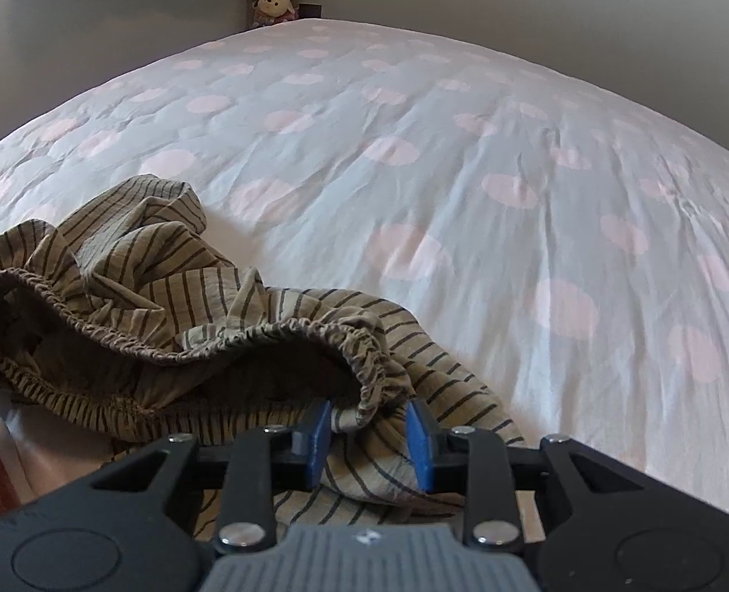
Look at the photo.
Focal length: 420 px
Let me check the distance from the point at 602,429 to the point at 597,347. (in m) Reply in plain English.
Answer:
It comes to 0.077 m.
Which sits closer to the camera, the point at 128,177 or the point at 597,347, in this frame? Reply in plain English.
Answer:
The point at 597,347 is in front.
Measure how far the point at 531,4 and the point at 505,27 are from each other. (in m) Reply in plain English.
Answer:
My estimate is 0.168 m.
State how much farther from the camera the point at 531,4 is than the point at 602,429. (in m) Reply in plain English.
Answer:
Something like 1.201 m.
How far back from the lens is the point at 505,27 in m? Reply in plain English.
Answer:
It's 1.578 m away.
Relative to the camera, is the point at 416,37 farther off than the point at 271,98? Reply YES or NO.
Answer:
YES.
